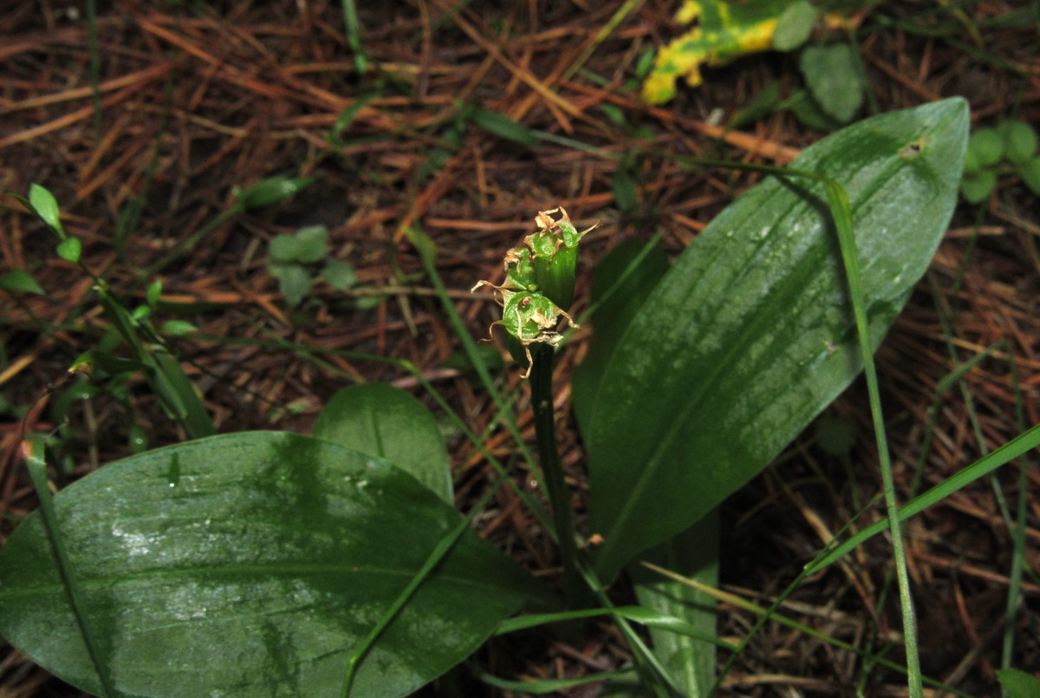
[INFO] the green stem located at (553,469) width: 0.4 cm
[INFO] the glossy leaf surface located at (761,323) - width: 4.9 cm
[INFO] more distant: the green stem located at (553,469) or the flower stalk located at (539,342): the green stem
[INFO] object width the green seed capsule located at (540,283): 1.7 cm
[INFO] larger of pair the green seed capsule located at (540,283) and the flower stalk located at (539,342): the flower stalk
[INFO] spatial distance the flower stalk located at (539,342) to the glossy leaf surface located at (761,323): 7.1 cm
